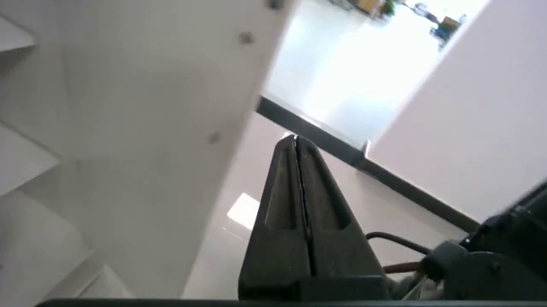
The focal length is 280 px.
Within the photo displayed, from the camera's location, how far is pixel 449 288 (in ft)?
0.594

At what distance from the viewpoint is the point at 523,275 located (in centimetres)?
18.5

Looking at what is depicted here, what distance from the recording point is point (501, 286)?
0.599 ft

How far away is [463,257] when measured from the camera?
18.8cm

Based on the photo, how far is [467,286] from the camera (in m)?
0.181

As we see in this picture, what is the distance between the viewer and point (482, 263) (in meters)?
0.187
